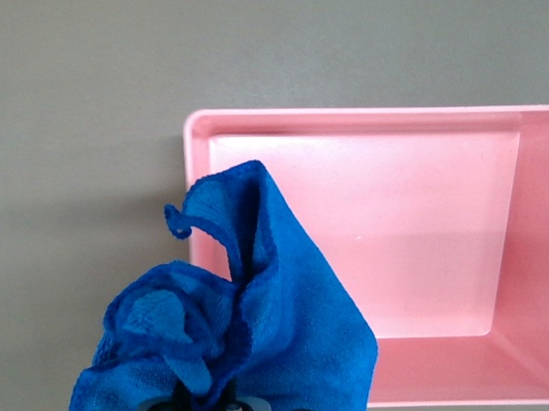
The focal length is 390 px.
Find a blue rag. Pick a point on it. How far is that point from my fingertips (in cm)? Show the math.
Where the fingertips would meet: pixel (208, 379), depth ≈ 16.4 cm
Blue rag: pixel (281, 328), depth ≈ 14.2 cm
Forward = object depth − fingertip depth = 14.2 − 16.4 = -2.2 cm
Right of the fingertips ≈ 2.8 cm
Down from the fingertips ≈ -2.7 cm
Straight-line distance = √(forward² + right² + down²) = √((-2.2)² + 2.8² + (-2.7)²) = 4.5 cm
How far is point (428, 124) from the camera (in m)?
0.352
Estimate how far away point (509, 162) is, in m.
0.372
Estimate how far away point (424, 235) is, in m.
0.388
